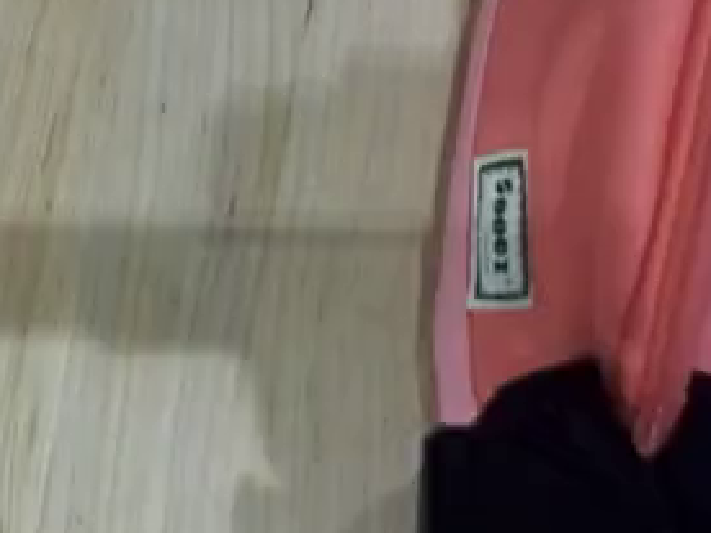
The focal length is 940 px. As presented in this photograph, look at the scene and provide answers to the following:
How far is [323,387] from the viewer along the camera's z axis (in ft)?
0.831

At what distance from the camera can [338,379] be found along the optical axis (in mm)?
254

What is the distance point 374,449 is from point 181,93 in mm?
109

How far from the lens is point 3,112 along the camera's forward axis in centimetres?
25.1

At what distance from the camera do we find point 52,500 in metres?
0.242

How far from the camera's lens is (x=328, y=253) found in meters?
0.257

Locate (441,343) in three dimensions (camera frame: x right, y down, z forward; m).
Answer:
(0.023, 0.021, 0.250)

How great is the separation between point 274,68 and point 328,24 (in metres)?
0.020

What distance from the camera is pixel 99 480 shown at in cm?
24.4

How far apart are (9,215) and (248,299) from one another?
0.065m

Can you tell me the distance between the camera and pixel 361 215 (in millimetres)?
259

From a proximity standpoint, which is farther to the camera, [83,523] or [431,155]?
[431,155]

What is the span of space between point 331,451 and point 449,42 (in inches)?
4.68

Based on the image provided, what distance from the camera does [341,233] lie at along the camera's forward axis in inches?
10.16

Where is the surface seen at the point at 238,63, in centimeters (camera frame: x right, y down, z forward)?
(-3.2, -5.5, 26.0)

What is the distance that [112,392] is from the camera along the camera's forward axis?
24.7cm

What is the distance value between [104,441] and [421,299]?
92 mm

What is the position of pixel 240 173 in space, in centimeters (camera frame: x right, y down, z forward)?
(-3.1, -2.5, 25.7)

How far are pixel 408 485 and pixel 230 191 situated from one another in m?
0.093
